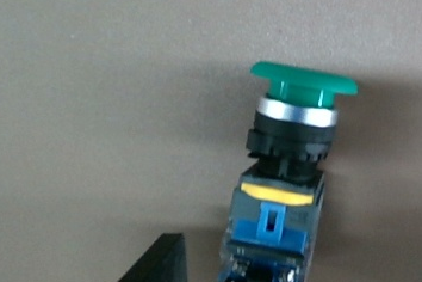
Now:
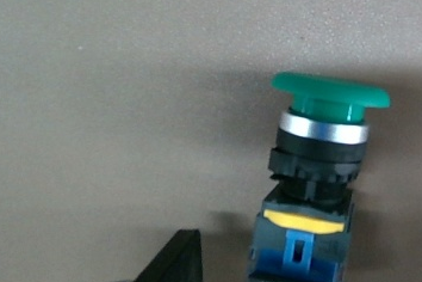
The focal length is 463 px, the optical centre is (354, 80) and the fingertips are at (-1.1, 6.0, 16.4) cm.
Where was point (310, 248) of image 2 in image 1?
[282, 218]
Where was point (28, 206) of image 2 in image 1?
[21, 191]
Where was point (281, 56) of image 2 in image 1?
[261, 48]
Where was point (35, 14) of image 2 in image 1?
[30, 4]
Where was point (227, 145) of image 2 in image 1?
[209, 130]
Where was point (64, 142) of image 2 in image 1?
[56, 125]
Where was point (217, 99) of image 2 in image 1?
[200, 86]
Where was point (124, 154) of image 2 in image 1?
[113, 136]
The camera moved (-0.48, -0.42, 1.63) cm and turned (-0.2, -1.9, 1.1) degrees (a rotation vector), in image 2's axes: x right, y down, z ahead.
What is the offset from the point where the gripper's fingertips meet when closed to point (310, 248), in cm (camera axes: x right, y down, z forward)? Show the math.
In image 1: (282, 218)
Lens distortion: small
Corrected for the turn = (282, 218) rotated by (0.2, 1.9, -1.1) degrees = (300, 217)
Disparity in y = 217 - 248 = -31 px
Pixels from centre = 217 - 80 = 137 px
Depth = (focal length * move down - pixels from centre * move ahead) / disparity = (463 * (-0.42) - 137 * 1.63) / (-31) = (-194.46 - 223.31) / (-31) = -417.77 / (-31) = 13.5 cm
Right of the camera = (x - centre x) * depth / focal length = (310 - 354) * 13.5 / 463 = -1.3 cm
Down from the camera = (y - centre y) * depth / focal length = (248 - 80) * 13.5 / 463 = 4.9 cm
Offset = (right, down, depth) - fingertips = (-1.3, 4.9, 13.5) - (-1.1, 6.0, 16.4) = (-0.2, -1.1, -2.9) cm
Between the fingers? maybe
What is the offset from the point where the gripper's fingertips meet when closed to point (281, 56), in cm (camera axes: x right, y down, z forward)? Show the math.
In image 1: (261, 48)
Lens distortion: small
Corrected for the turn = (261, 48) rotated by (0.2, 1.9, -1.1) degrees = (276, 48)
Disparity in y = 48 - 56 = -8 px, too small to triangulate
Depth by eye ~ 17.1 cm
Right of the camera = (x - centre x) * depth / focal length = (281 - 354) * 17.1 / 463 = -2.7 cm
Down from the camera = (y - centre y) * depth / focal length = (56 - 80) * 17.1 / 463 = -0.9 cm
Offset = (right, down, depth) - fingertips = (-2.7, -0.9, 17.1) - (-1.1, 6.0, 16.4) = (-1.6, -6.9, 0.7) cm
Between the fingers? no
